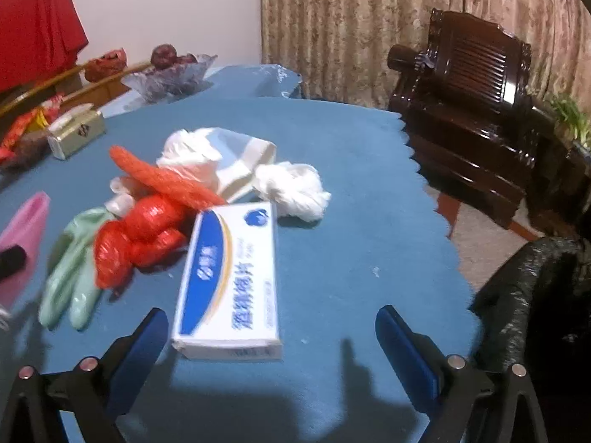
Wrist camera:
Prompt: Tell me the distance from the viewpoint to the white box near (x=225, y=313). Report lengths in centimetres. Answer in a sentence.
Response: The camera is separated from the white box near (x=225, y=313) by 12.5 centimetres.

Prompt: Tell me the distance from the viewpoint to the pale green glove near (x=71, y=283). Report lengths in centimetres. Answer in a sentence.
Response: The camera is separated from the pale green glove near (x=71, y=283) by 15.9 centimetres.

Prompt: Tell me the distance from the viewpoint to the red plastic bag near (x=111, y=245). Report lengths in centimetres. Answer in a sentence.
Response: The camera is separated from the red plastic bag near (x=111, y=245) by 15.4 centimetres.

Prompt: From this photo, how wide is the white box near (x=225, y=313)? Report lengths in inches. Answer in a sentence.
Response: The white box near (x=225, y=313) has a width of 2.1 inches.

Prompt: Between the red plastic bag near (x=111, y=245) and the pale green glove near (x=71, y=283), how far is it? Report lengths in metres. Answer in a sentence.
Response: The distance separating the pale green glove near (x=71, y=283) and the red plastic bag near (x=111, y=245) is roughly 0.058 metres.

